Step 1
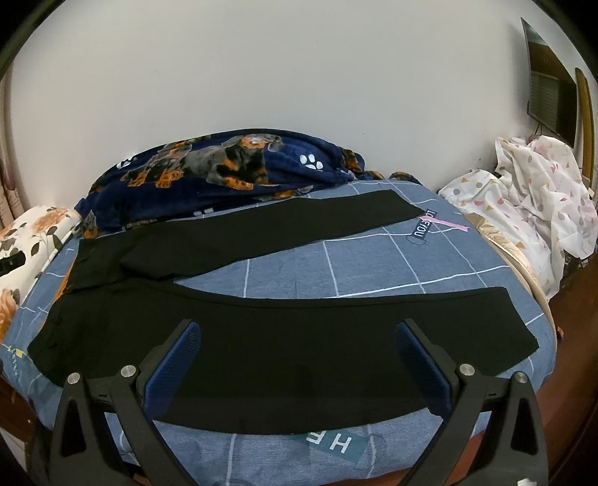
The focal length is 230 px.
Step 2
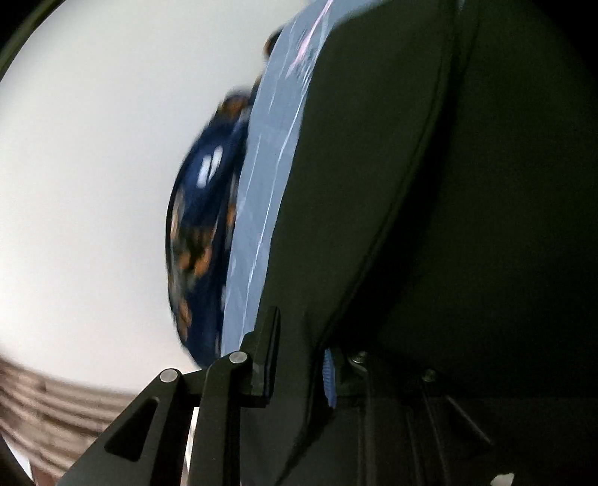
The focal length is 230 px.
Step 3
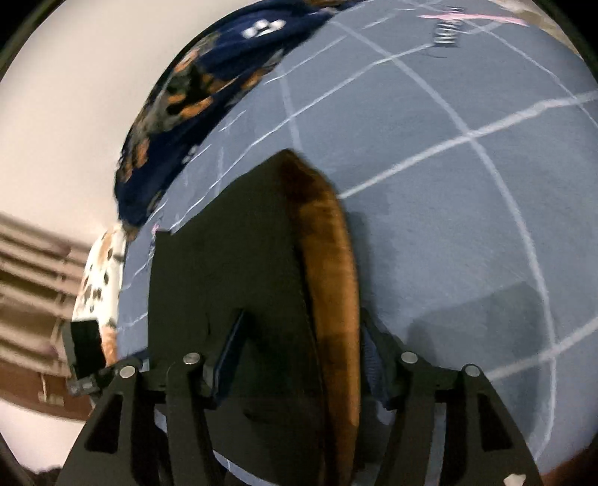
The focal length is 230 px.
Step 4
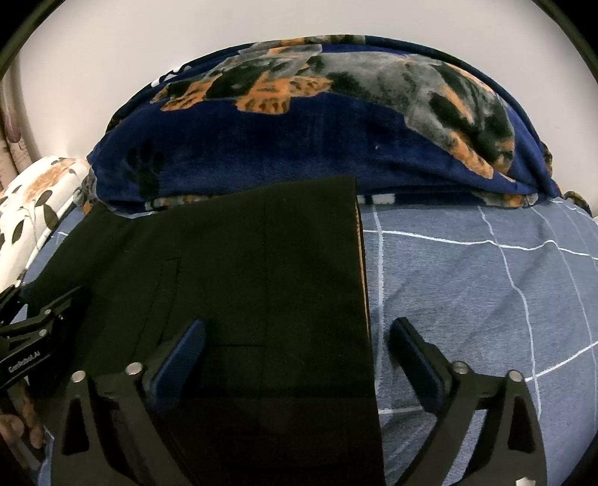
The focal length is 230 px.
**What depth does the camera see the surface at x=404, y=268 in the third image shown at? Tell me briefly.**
Its depth is about 110 millimetres.

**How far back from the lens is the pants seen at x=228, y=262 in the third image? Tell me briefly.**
153 millimetres, roughly.

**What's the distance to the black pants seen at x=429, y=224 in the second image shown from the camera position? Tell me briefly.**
Roughly 71 millimetres from the viewpoint.

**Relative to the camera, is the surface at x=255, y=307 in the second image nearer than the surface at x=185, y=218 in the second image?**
yes

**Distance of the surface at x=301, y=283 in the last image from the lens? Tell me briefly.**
Maybe 104 millimetres.

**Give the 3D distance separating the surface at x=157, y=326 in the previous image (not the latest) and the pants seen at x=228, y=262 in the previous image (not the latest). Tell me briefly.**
~162 millimetres

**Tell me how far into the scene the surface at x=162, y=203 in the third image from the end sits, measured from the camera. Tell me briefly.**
It's about 511 millimetres away.

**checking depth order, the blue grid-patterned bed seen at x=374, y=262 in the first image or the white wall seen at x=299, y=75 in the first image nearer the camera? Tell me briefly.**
The blue grid-patterned bed.

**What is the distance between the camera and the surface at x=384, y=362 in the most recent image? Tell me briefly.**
107 millimetres or so.

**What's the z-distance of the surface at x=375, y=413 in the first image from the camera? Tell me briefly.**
The camera is 167 millimetres from the surface at x=375, y=413 in the first image.

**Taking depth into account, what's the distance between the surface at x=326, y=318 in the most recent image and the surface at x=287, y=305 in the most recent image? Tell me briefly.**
About 18 millimetres.

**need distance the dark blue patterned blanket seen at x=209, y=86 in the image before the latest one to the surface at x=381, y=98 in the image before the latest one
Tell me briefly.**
The distance is about 308 millimetres.

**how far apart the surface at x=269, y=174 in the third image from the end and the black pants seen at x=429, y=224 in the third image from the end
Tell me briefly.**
About 203 millimetres.

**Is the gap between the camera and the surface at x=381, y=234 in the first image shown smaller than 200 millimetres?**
no

